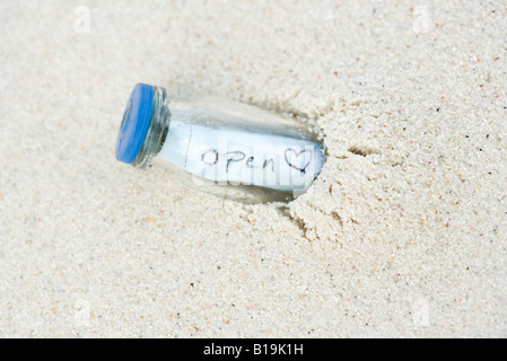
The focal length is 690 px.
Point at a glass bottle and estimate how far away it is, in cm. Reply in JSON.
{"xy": [218, 144], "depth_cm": 26.5}
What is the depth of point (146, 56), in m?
0.32
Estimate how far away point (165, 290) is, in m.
0.28
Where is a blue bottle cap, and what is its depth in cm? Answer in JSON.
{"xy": [134, 123], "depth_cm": 25.3}
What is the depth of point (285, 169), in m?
0.27
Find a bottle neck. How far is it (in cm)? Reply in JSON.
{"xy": [155, 129], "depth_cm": 26.0}
